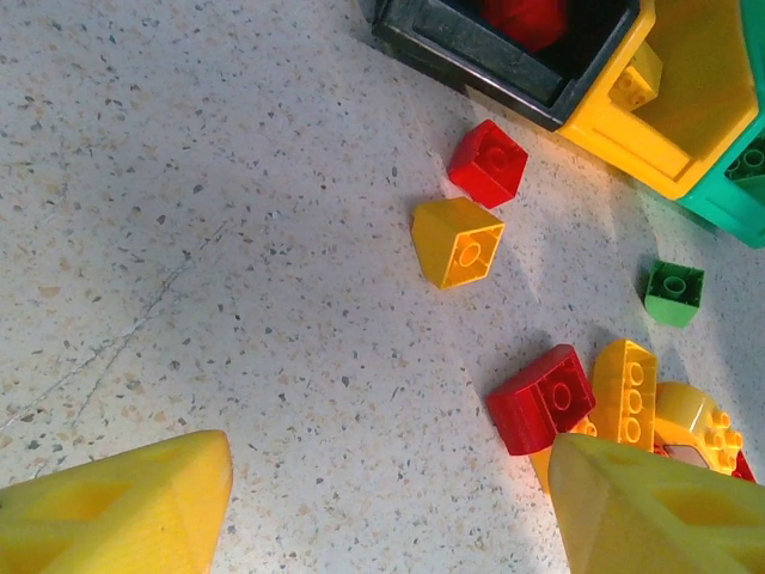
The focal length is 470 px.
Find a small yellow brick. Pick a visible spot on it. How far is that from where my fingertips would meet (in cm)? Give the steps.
Where the fingertips would meet: pixel (388, 457), depth: about 9.3 cm
Small yellow brick: pixel (457, 243), depth: about 20.9 cm
Ahead = object depth - fingertip depth = 20.9 - 9.3 = 11.6 cm
Right of the fingertips: about 3.2 cm
Down from the fingertips: about -5.4 cm
Total distance = sqrt(ahead^2 + right^2 + down^2) = sqrt(11.6^2 + 3.2^2 + (-5.4)^2) = 13.2 cm
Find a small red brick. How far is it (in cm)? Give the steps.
Location: (489, 162)
Opposite edges: (460, 141), (517, 191)
Apparent size = sqrt((517 - 460)^2 + (191 - 141)^2) = 76 px
Actual size: about 4.0 cm
Depth = focal length * actual size / apparent size = 470 * 4.0 / 76 = 24.7 cm
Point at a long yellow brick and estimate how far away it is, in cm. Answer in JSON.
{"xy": [624, 380], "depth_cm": 25.6}
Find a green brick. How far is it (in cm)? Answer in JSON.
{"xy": [675, 293], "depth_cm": 30.6}
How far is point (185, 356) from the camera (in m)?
0.166
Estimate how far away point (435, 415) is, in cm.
21.5
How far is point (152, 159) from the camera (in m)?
0.174
